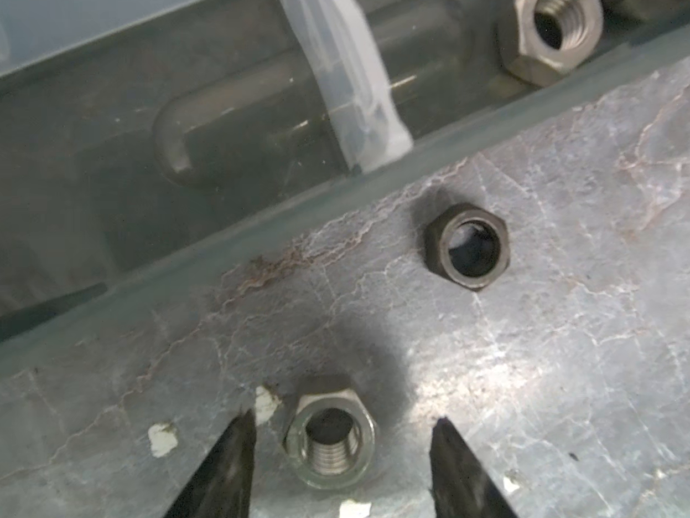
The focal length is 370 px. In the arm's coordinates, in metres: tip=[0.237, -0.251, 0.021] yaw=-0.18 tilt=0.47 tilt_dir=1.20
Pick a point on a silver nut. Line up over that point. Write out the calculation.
Silver nut: at (331, 441)
Spot straight below the gripper: (336, 419)
Error right in the image ≈ -0.001 m
Error up in the image ≈ -0.009 m
Image right, in the arm's axes = (cos(yaw), sin(yaw)) = (cos(-0.18), sin(-0.18)) = (0.984, -0.179)
Image up, in the arm's axes = (-sin(yaw), cos(yaw)) = (0.179, 0.984)
Move = error right · image right + error up · image up = -0.001 · (0.984, -0.179) + (-0.009) · (0.179, 0.984) = (-0.003, -0.009) m
New position = tip + move = (0.237, -0.251) + (-0.003, -0.009) = (0.234, -0.260) m
Length of the move = √((-0.003)² + (-0.009)²) = 0.009 m
Lined up before moving (within 0.02 m)? 0.009 < 0.02, so yes
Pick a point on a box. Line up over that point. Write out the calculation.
Box: at (75, 181)
Spot straight below the gripper: (336, 419)
Error right in the image ≈ -0.071 m
Error up in the image ≈ 0.061 m
Image right, in the arm's axes = (cos(yaw), sin(yaw)) = (cos(-0.18), sin(-0.18)) = (0.984, -0.179)
Image up, in the arm's axes = (-sin(yaw), cos(yaw)) = (0.179, 0.984)
Move = error right · image right + error up · image up = -0.071 · (0.984, -0.179) + 0.061 · (0.179, 0.984) = (-0.059, 0.073) m
New position = tip + move = (0.237, -0.251) + (-0.059, 0.073) = (0.178, -0.178) m
Length of the move = √((-0.059)² + 0.073²) = 0.094 m
Lined up before moving (within 0.02 m)? 0.094 ≥ 0.02, so no
